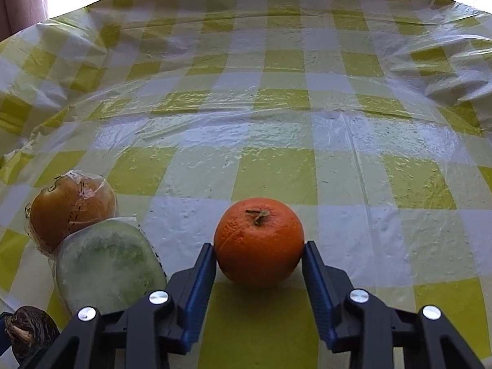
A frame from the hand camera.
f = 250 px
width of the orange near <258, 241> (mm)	41
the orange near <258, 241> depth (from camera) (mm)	103
